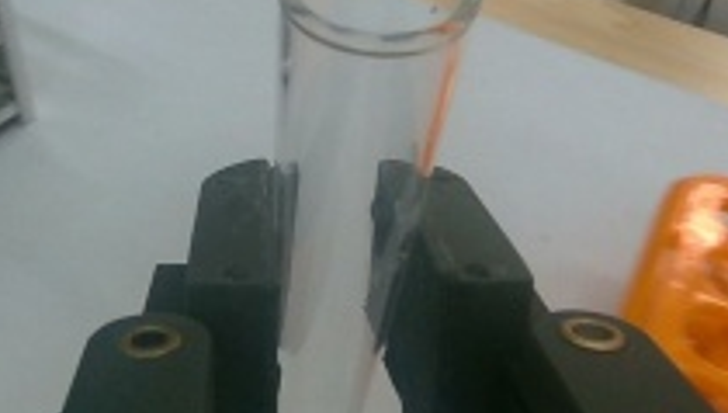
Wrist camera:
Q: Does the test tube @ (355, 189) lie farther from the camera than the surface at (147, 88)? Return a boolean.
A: false
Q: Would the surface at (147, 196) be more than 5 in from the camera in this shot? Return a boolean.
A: true
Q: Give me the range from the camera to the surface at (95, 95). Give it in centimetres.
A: Somewhere near 29.3 cm.
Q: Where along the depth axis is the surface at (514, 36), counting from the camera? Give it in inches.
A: Somewhere near 14.2 in.
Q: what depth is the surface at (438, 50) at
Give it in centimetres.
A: 6.7 cm.
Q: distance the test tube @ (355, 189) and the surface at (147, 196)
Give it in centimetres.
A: roughly 19.7 cm
